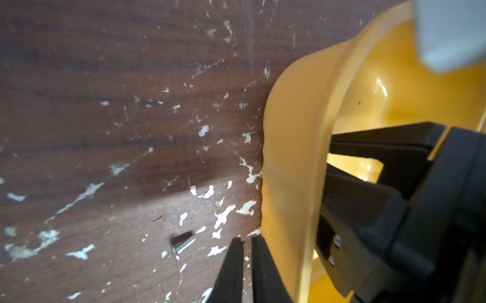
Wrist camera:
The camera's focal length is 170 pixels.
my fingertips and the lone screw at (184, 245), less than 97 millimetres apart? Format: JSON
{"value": true}
